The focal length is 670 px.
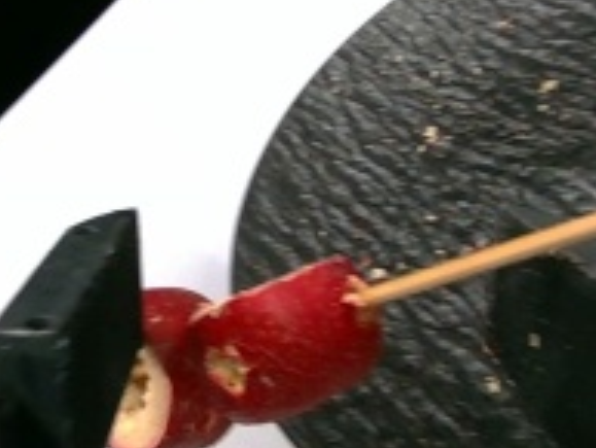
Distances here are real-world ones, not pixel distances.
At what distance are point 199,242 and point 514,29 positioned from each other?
0.460 feet

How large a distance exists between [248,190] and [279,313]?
0.481ft

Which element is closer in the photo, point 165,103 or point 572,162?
point 572,162

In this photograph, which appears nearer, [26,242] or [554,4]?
[554,4]

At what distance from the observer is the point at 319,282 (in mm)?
87

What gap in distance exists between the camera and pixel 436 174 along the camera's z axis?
0.209 meters

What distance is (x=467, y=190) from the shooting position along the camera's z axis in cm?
19.9

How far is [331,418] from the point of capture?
0.167 meters

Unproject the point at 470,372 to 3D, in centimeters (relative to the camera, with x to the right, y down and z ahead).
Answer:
(4.1, 3.5, 16.3)

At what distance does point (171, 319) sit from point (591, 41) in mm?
166

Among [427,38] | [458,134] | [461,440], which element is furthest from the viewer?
[427,38]

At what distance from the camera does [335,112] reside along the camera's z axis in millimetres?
241

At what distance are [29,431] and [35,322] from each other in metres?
0.012

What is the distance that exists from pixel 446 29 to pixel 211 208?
0.379 feet

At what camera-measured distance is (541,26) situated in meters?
0.218

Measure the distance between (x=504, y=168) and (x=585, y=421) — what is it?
12.9 centimetres

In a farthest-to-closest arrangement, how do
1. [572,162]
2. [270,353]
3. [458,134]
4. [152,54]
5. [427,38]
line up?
[152,54] > [427,38] > [458,134] > [572,162] > [270,353]

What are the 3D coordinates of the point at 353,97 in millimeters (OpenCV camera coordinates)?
(19, -45, 241)

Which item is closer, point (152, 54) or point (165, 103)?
point (165, 103)

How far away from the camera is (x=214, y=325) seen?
0.102m

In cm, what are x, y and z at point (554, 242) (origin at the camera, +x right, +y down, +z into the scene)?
(3.0, 0.2, 8.0)

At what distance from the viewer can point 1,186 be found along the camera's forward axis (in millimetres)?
413

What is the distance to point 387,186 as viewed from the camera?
0.705 feet
